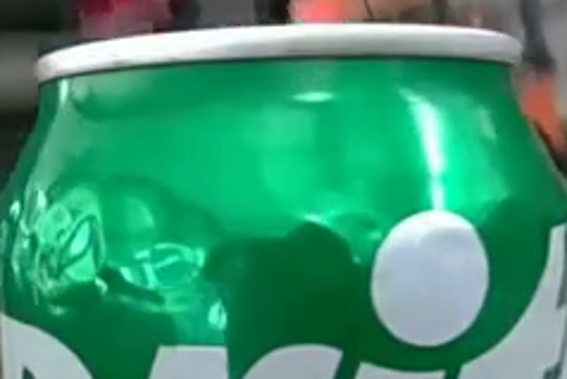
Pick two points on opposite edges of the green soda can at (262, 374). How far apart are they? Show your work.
Actual size ≈ 5.8 cm
Edges: (3, 374), (563, 374)
Apparent size = 563 − 3 = 560 px
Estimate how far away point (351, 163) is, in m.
0.068
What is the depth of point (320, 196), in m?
0.067
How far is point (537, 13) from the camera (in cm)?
336.5
